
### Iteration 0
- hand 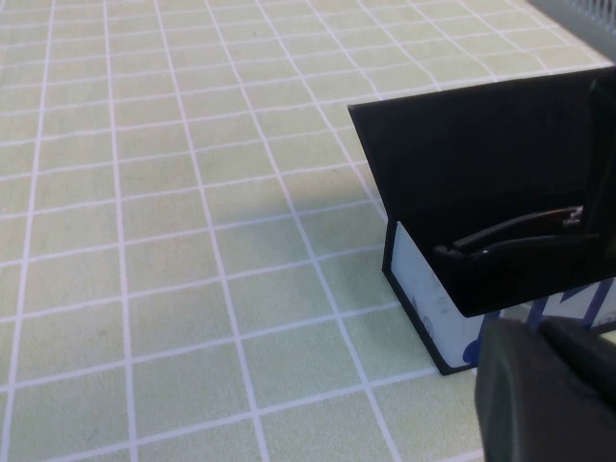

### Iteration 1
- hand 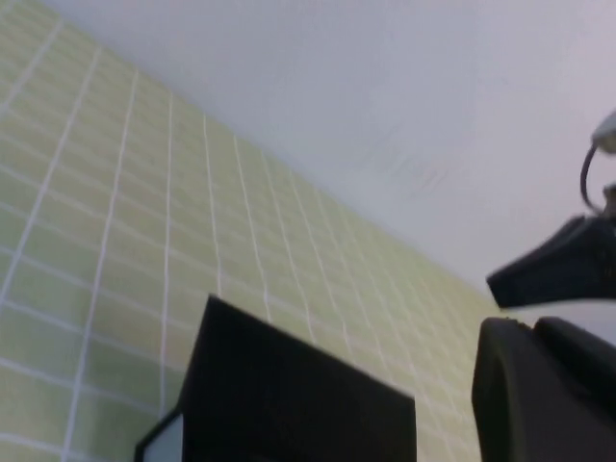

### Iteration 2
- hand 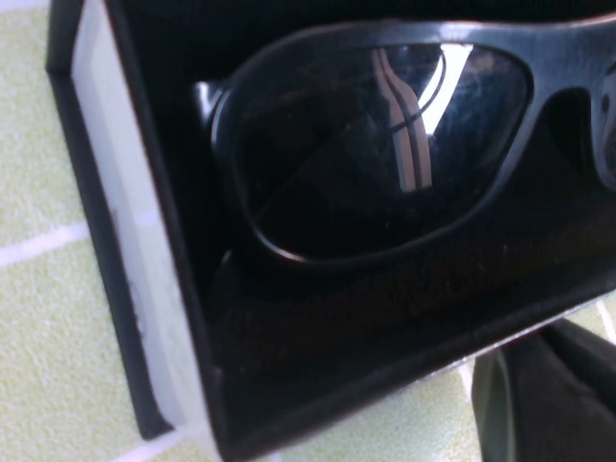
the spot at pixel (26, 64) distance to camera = 108 mm.
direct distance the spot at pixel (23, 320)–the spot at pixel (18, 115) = 37 mm.
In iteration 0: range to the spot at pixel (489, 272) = 246 mm.
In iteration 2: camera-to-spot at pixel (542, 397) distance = 80 mm.
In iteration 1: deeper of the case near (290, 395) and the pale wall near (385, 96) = The pale wall.
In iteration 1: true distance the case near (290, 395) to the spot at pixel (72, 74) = 426 mm.
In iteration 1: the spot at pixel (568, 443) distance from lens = 67 mm.
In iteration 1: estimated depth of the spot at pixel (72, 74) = 566 mm.
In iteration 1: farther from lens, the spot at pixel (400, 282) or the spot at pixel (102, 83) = The spot at pixel (400, 282).
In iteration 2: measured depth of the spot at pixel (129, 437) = 109 mm.
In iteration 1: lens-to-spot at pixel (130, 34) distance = 675 mm.
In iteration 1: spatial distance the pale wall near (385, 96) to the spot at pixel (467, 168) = 177 mm.
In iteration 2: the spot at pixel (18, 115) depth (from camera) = 107 mm.
